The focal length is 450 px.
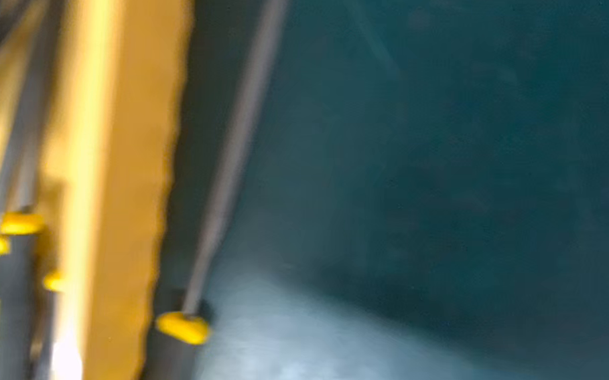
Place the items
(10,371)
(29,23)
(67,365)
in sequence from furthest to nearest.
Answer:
(29,23) → (10,371) → (67,365)

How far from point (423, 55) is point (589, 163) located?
0.05 metres

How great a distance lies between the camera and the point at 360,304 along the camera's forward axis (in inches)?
5.97

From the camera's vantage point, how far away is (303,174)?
0.15 meters

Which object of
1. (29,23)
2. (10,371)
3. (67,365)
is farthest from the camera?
(29,23)

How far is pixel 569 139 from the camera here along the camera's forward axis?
5.90 inches

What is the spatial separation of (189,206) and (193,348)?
4.7 centimetres

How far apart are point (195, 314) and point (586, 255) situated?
11.7 centimetres

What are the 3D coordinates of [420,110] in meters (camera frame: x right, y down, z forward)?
(0.032, -0.021, 0.152)

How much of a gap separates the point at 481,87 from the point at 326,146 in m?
0.04

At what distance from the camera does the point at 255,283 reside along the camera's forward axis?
15.3cm

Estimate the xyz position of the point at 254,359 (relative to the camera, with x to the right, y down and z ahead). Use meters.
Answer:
(-0.017, 0.056, 0.153)

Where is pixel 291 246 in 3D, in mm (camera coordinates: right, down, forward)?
(-5, 18, 153)

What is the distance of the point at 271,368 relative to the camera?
153 mm

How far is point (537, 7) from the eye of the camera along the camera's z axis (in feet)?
0.50

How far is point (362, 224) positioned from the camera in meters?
0.15

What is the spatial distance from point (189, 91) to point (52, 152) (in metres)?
0.06

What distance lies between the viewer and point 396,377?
151mm

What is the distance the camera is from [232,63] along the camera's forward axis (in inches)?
6.12

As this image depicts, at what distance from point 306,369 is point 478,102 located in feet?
0.30

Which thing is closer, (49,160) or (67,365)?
(67,365)

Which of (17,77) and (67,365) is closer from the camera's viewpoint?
(67,365)
